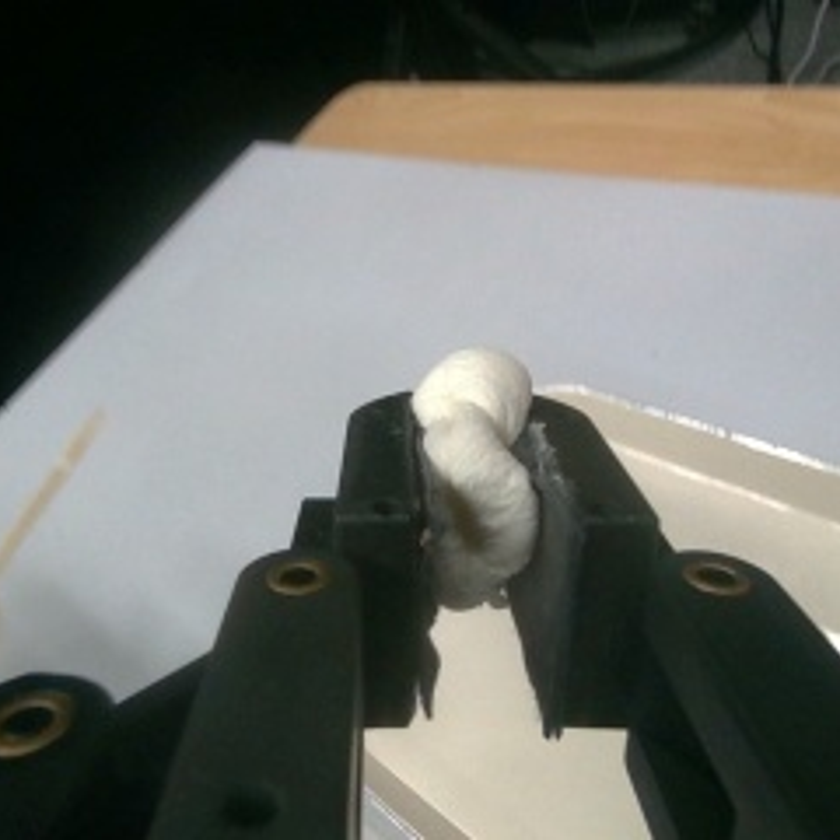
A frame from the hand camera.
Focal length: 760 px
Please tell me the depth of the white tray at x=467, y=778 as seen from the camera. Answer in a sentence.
The white tray at x=467, y=778 appears at a camera distance of 224 mm.
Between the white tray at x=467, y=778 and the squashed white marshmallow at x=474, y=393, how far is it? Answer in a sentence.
The actual distance between the squashed white marshmallow at x=474, y=393 and the white tray at x=467, y=778 is close to 165 mm.
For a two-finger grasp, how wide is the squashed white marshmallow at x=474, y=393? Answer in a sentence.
The true width of the squashed white marshmallow at x=474, y=393 is 11 mm.
